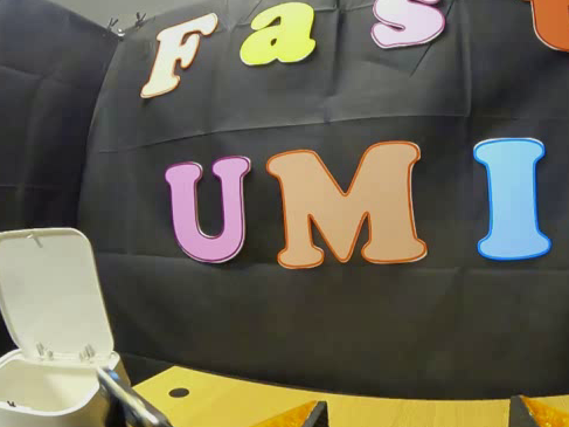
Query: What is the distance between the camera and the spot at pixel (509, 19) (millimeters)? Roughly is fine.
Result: about 732 millimeters
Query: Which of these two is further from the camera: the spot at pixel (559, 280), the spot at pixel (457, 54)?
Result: the spot at pixel (457, 54)
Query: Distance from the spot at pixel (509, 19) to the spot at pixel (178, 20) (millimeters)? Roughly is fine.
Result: about 1120 millimeters
